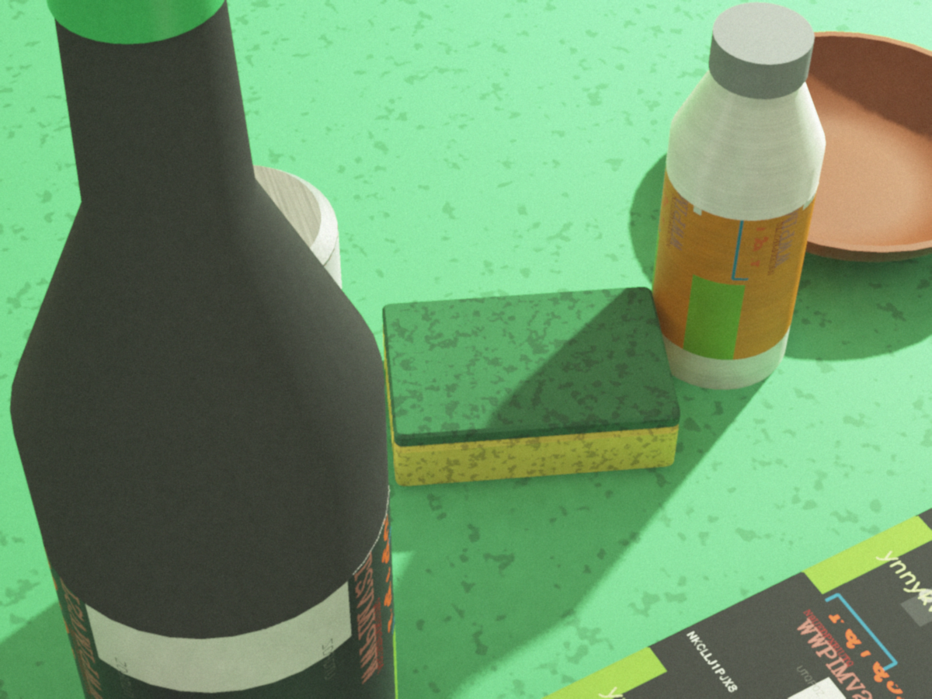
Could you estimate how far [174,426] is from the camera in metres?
0.338

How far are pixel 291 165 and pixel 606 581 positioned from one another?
0.223m

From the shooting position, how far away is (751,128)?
0.546m

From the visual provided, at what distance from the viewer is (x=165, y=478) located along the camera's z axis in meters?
0.343

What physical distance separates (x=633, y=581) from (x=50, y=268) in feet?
0.801

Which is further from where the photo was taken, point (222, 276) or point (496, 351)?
point (496, 351)

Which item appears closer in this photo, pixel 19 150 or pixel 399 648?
pixel 399 648

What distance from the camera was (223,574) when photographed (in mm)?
358

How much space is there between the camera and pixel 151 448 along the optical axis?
1.117ft

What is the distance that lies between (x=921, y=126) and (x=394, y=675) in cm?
36.2

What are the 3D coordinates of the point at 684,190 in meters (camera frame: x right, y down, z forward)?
(0.068, -0.049, 0.568)

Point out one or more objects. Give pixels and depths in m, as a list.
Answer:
- bottle (738, 200): 0.558 m

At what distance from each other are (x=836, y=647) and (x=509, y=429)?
4.80 inches

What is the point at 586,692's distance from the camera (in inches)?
20.15

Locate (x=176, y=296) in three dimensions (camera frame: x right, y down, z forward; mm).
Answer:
(-52, -10, 328)

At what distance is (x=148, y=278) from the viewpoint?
0.326m

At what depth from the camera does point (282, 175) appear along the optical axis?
494 millimetres
